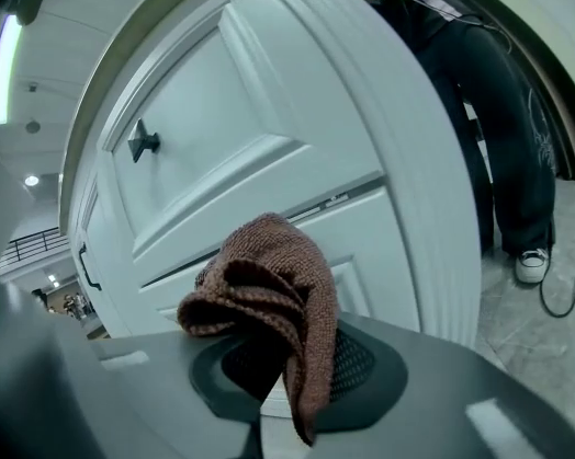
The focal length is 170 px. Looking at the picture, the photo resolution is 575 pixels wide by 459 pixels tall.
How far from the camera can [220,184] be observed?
106mm

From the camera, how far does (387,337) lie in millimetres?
57

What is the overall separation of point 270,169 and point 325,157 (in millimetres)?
32

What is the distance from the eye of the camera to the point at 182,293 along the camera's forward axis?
0.481 feet

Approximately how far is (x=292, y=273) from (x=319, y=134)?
75 millimetres

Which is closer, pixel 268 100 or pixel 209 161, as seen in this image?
pixel 268 100

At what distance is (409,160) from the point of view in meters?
0.070

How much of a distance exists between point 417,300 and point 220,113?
0.187 metres

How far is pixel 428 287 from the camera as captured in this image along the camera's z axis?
3.22 inches

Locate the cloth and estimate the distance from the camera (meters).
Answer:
(270, 287), 0.081 meters

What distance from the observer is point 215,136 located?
104 mm

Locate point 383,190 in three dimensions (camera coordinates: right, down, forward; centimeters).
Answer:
(5.1, -2.1, 7.8)

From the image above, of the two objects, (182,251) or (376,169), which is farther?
(182,251)

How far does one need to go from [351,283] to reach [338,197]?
0.178 ft

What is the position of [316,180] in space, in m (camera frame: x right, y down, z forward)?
(0.015, -0.027, 0.087)

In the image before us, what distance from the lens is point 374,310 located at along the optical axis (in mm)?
97

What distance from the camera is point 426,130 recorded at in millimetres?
63
